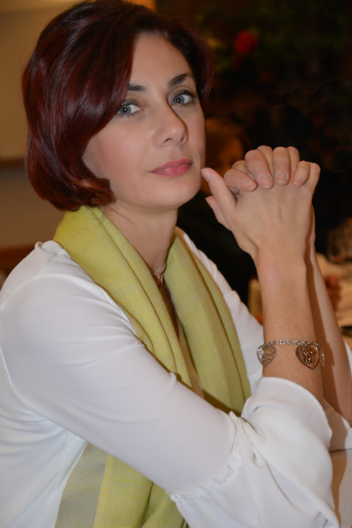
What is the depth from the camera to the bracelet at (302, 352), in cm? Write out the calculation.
Edges: (256, 352), (323, 355)
Actual size across the line of sight ~ 6.4 cm
Size in the image = sqrt((323 - 256)**2 + (355 - 352)**2) = 67 px
Focal length ~ 910 px
Distance = focal length * actual size / size in the image = 910 * 6.4 / 67 = 86.9 cm
